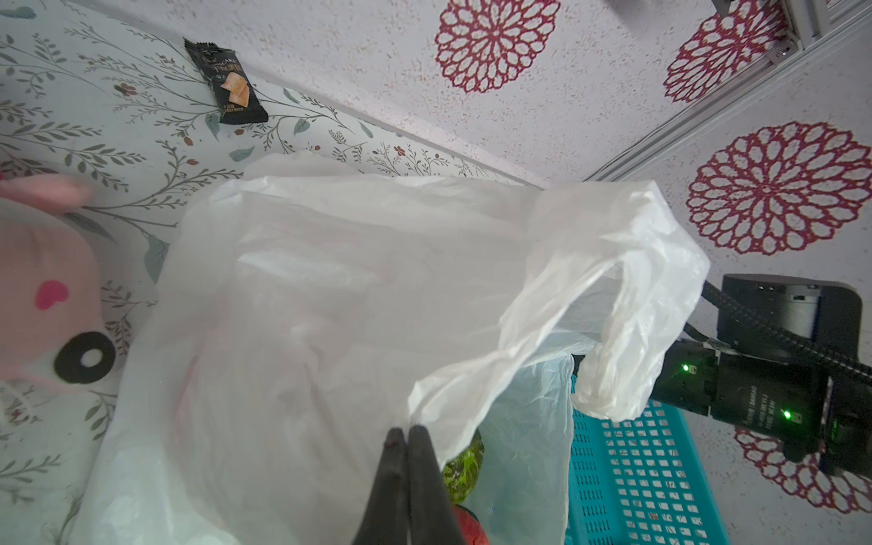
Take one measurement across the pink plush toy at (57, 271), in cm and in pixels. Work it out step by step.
Real span ≈ 13.0 cm
Endpoints: (57, 174), (57, 390)
Span in the image = 390 - 174 = 216 px
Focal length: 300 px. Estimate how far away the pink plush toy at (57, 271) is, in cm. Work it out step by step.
Distance = focal length × real span / span in the image = 300 × 13.0 / 216 = 18.1 cm
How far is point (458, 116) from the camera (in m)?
0.524
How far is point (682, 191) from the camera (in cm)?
62.6
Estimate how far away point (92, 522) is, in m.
0.166
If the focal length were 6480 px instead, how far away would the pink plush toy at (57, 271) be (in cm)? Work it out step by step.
Distance = focal length × real span / span in the image = 6480 × 13.0 / 216 = 390.0 cm
